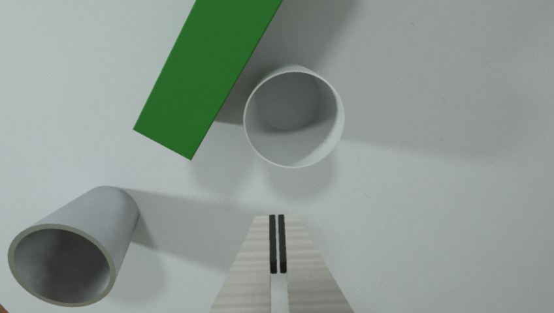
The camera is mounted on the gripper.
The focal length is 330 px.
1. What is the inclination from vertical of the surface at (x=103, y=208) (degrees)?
8
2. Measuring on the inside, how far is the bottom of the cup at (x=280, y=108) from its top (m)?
0.076
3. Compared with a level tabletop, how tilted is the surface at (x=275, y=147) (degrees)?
87
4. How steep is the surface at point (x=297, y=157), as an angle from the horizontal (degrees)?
88
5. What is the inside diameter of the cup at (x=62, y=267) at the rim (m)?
0.071
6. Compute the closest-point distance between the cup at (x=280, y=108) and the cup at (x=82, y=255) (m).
0.136
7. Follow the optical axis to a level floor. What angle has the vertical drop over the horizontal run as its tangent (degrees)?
68
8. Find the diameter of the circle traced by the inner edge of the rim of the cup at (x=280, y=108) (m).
0.066
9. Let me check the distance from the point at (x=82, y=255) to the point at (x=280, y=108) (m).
0.228
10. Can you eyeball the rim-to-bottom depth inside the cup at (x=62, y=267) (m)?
0.079
